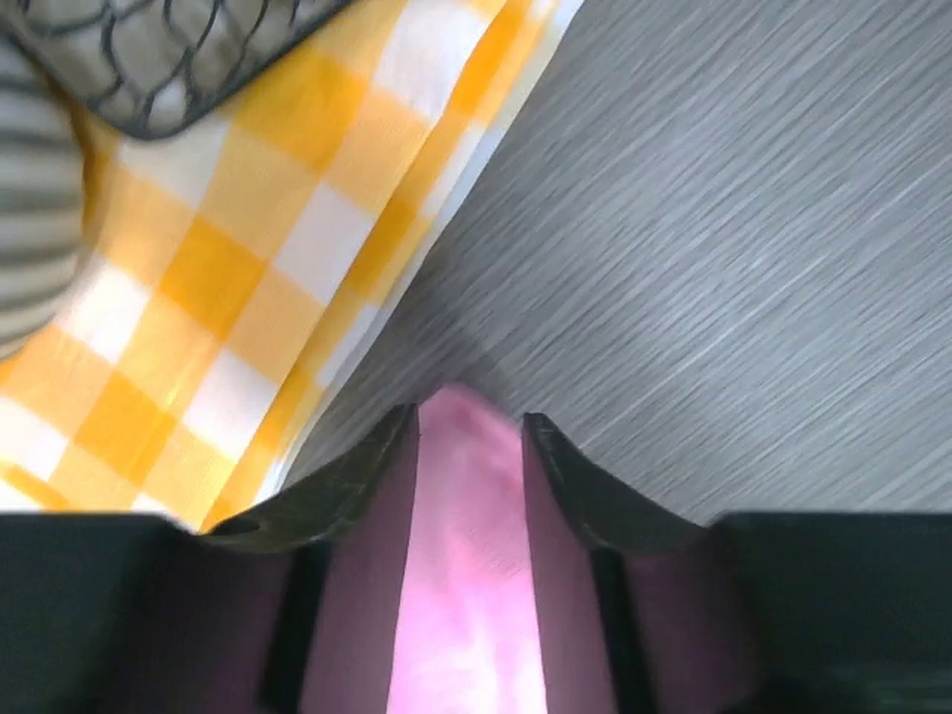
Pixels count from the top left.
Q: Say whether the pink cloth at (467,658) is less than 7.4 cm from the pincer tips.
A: No.
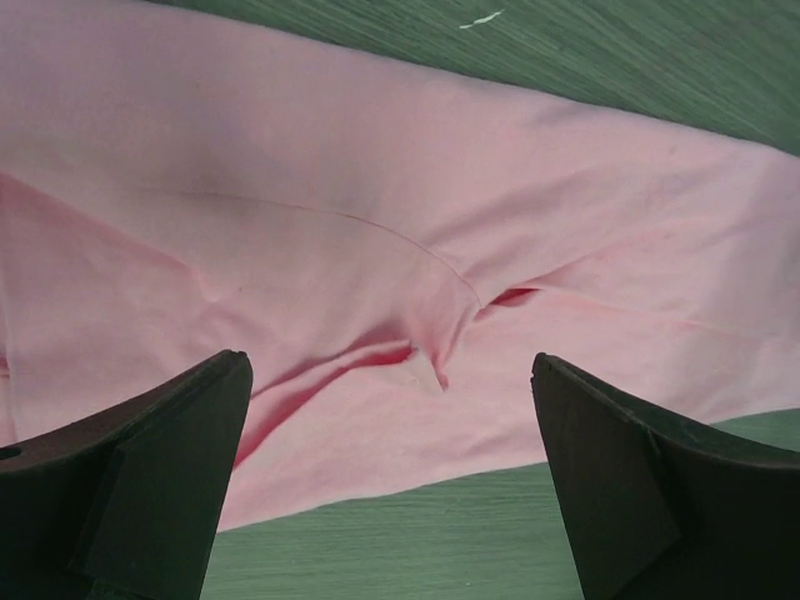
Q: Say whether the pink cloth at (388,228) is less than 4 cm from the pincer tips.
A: No.
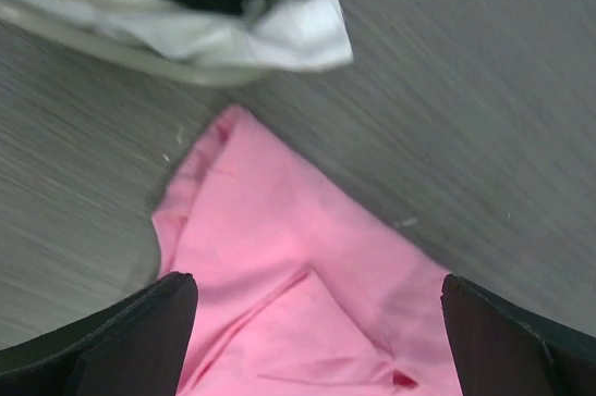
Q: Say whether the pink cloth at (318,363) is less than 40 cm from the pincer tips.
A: Yes.
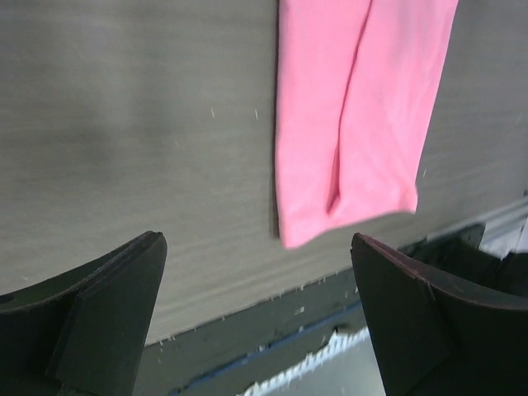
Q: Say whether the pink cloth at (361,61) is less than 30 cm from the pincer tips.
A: Yes.
